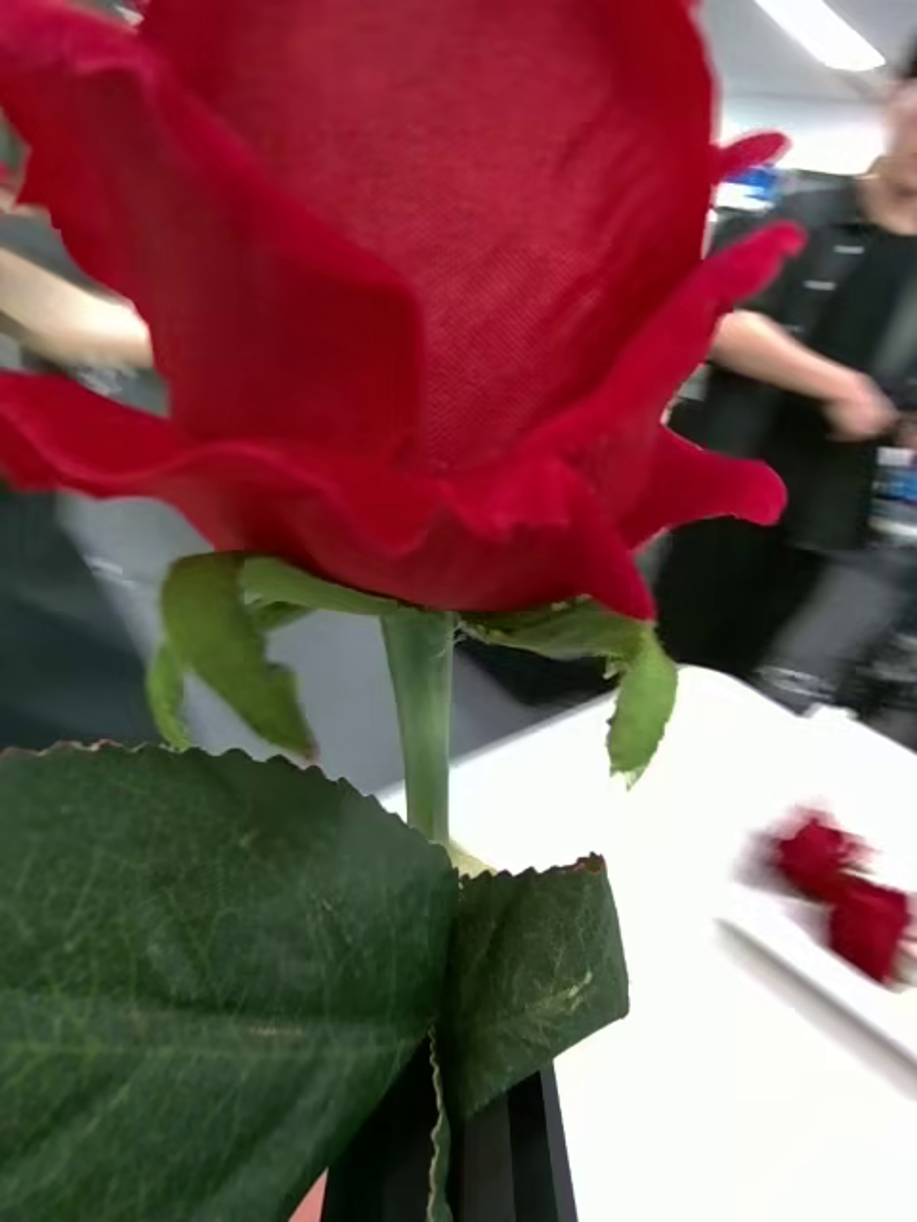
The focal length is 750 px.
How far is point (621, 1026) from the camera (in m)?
0.526
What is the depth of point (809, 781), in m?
0.759
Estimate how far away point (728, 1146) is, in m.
0.467
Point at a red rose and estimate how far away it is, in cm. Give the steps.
Pixel: (868, 927)
Edge pixels: (855, 965), (882, 886)
Span in pixels = √((882 - 855)² + (965 - 886)²) = 83 px
Real span ≈ 6.6 cm
Depth = focal length · real span / span in pixels = 750 · 6.6 / 83 = 59.6 cm
